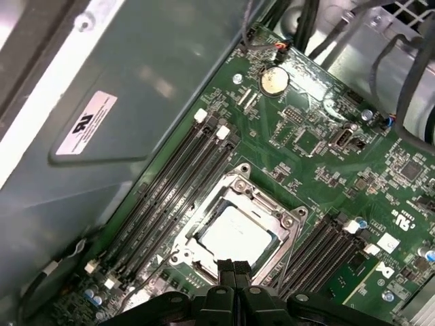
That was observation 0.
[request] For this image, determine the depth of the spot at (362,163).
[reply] The spot at (362,163) appears at a camera distance of 8.0 in.
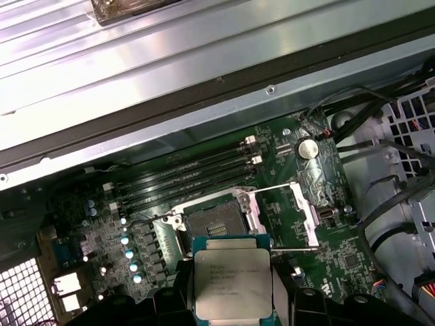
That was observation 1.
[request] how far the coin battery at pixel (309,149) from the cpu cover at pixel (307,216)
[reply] The estimated distance from the cpu cover at pixel (307,216) to the coin battery at pixel (309,149) is 3.0 in.
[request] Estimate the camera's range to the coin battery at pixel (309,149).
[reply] The coin battery at pixel (309,149) appears at a camera distance of 10.7 in.
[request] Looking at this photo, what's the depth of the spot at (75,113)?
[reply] The spot at (75,113) has a depth from the camera of 12.0 in.
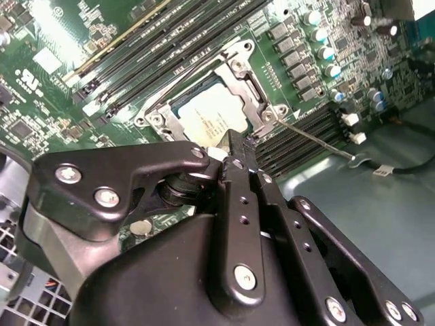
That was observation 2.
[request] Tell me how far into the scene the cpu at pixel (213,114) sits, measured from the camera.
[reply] The cpu at pixel (213,114) is at a depth of 7.8 in.
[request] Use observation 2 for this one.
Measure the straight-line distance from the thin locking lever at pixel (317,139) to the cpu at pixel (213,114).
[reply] From the thin locking lever at pixel (317,139) to the cpu at pixel (213,114) it is 3.5 in.
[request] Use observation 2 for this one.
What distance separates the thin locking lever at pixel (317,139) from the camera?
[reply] In camera coordinates, the thin locking lever at pixel (317,139) has a depth of 8.6 in.
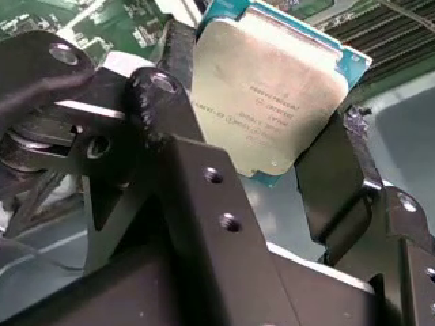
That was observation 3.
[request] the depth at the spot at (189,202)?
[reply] The spot at (189,202) lies at roughly 3.1 in from the camera.
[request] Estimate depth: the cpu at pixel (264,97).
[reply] The image puts the cpu at pixel (264,97) at a depth of 5.7 in.
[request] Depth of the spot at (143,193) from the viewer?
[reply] As far as I can tell, the spot at (143,193) is 3.7 in from the camera.
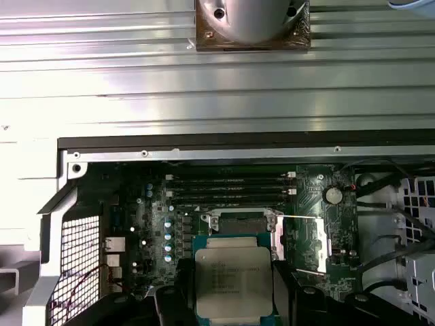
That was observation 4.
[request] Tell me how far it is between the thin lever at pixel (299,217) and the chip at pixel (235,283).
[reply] The actual distance between the thin lever at pixel (299,217) and the chip at pixel (235,283) is close to 8.2 in.
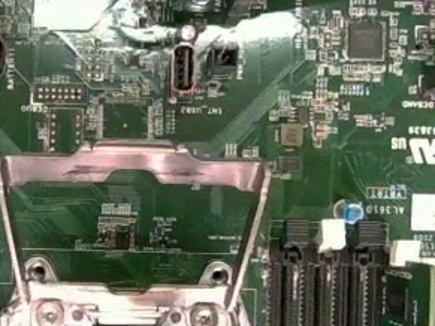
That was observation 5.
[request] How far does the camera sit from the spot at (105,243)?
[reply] The camera is separated from the spot at (105,243) by 7.0 in.
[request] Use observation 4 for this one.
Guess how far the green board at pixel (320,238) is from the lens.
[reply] The distance from the camera to the green board at pixel (320,238) is 11.2 in.
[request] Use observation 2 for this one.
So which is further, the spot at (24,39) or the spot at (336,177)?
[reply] Between the spot at (24,39) and the spot at (336,177), the object deeper in the scene is the spot at (336,177).
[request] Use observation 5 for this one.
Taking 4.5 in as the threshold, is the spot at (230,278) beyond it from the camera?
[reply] Yes.
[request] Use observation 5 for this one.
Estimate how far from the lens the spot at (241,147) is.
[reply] Along the camera's viewing axis, the spot at (241,147) is 7.4 in out.
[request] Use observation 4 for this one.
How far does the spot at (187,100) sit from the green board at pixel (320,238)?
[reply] Taking depth into account, the green board at pixel (320,238) and the spot at (187,100) are 9.6 in apart.
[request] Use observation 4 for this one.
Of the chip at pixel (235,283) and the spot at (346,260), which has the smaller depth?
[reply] The chip at pixel (235,283) and the spot at (346,260) differ in depth, and the closer of them is the chip at pixel (235,283).
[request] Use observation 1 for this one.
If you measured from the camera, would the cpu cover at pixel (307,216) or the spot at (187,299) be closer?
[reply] Measured from the camera, the closer of the cpu cover at pixel (307,216) and the spot at (187,299) is the spot at (187,299).
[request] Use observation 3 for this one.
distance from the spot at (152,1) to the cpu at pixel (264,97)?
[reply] A straight line from the spot at (152,1) to the cpu at pixel (264,97) would be 5.2 in long.
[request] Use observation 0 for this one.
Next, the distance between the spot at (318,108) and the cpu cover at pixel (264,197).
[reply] A straight line from the spot at (318,108) to the cpu cover at pixel (264,197) would be 3.1 in long.
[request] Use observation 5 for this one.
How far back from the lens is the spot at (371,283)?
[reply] The image puts the spot at (371,283) at a depth of 7.3 in.
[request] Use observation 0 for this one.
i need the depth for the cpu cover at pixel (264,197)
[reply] Seen from the camera, the cpu cover at pixel (264,197) lies at a depth of 8.1 in.
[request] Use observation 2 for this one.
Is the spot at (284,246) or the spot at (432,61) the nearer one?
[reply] For the spot at (284,246) versus the spot at (432,61), closer to the camera is the spot at (284,246).
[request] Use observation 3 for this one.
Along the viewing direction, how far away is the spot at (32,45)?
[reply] The distance from the camera to the spot at (32,45) is 3.9 in.
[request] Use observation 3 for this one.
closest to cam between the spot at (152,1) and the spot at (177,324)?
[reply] Of the spot at (177,324) and the spot at (152,1), the one nearer the lens is the spot at (177,324).
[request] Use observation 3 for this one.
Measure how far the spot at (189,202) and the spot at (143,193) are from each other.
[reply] The estimated distance from the spot at (143,193) to the spot at (189,202) is 0.6 in.
